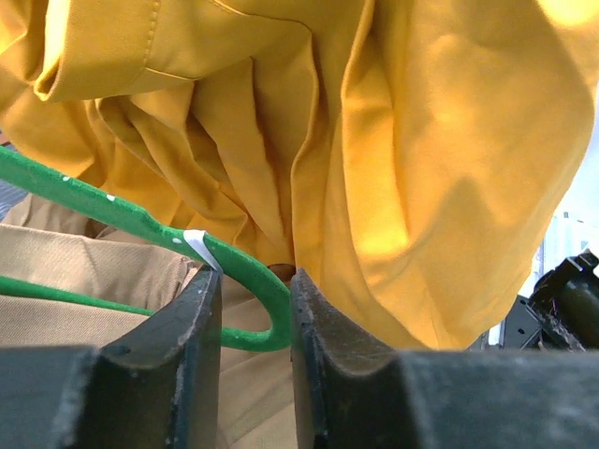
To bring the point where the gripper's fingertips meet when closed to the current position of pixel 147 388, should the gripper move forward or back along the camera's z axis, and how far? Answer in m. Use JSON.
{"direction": "back", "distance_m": 0.096}

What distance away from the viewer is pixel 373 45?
20.3cm

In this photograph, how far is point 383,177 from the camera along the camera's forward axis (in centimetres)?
20.1

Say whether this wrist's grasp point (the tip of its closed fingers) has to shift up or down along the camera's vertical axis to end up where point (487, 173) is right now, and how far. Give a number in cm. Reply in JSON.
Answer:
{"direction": "up", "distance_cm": 4.1}

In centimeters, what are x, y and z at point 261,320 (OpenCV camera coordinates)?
(-3.0, 7.4, 31.1)

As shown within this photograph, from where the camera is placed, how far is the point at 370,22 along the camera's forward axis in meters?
0.20

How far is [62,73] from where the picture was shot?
161 mm

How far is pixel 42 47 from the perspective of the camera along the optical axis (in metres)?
0.33

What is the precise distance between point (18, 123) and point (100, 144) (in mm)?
74

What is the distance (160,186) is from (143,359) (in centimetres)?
38.8

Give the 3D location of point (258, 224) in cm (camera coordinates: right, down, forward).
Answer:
(-3.7, 0.0, 36.3)

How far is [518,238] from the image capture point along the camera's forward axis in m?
0.20

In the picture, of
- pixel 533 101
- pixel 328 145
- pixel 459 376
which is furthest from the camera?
pixel 328 145

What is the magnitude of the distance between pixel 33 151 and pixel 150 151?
126mm

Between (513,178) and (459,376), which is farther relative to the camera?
(513,178)

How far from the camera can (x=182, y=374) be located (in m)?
0.07

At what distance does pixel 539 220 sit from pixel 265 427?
8.07 inches

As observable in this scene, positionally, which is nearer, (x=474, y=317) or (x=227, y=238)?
(x=474, y=317)

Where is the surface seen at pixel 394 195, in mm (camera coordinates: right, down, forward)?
(45, -14, 199)

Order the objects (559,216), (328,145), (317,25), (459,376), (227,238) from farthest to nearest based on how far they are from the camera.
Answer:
(559,216) > (227,238) > (328,145) > (317,25) > (459,376)

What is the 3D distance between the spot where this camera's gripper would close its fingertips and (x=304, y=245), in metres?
0.14

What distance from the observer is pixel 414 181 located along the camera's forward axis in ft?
0.61

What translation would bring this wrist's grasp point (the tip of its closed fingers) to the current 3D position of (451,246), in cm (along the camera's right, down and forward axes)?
(8.8, -0.9, 5.2)

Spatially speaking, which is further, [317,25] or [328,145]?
[328,145]

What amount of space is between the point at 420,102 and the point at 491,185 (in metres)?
0.05

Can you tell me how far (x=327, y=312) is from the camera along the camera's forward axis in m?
0.10

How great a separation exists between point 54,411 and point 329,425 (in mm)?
50
